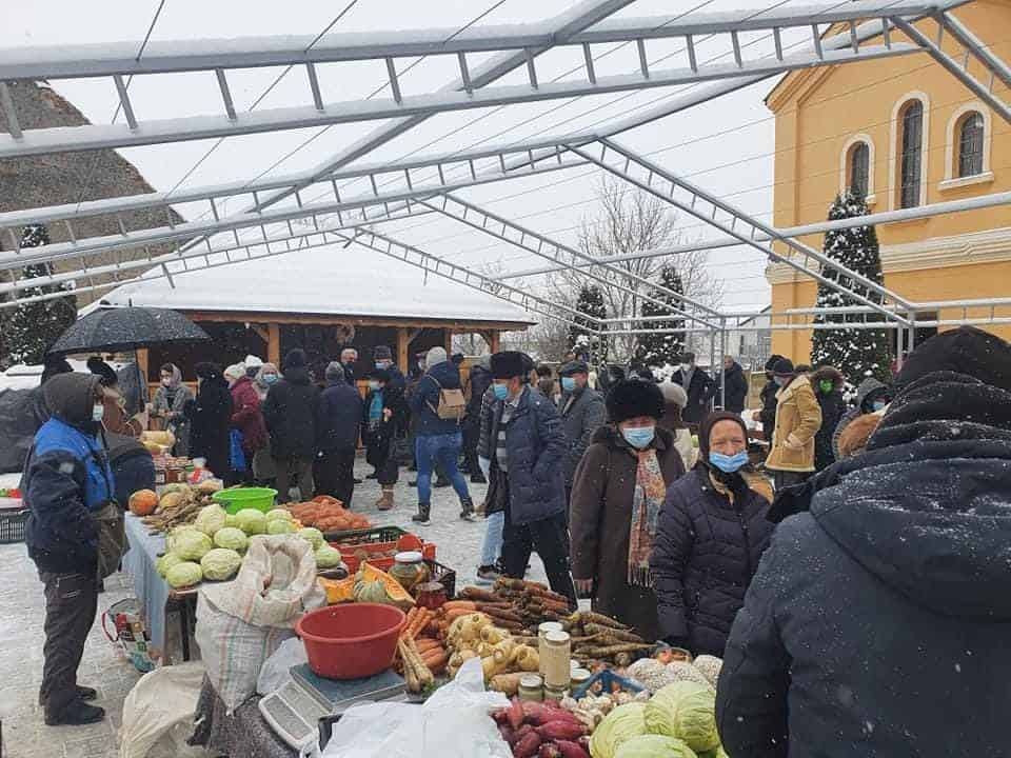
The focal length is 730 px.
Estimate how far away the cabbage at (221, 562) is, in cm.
410.5
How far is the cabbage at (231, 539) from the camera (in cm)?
432.8
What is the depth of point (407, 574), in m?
3.96
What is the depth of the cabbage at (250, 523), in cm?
457.0
